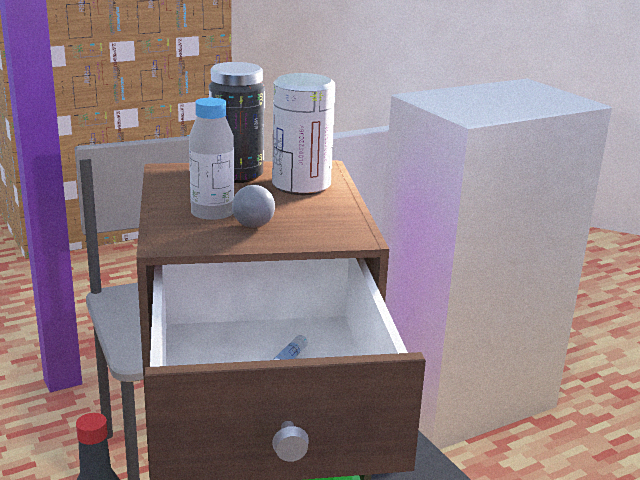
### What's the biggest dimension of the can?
Roughly 13.1 centimeters.

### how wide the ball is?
Roughly 4.1 centimeters.

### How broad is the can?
Roughly 6.4 centimeters.

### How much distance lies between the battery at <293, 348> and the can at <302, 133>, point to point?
Roughly 22.8 centimeters.

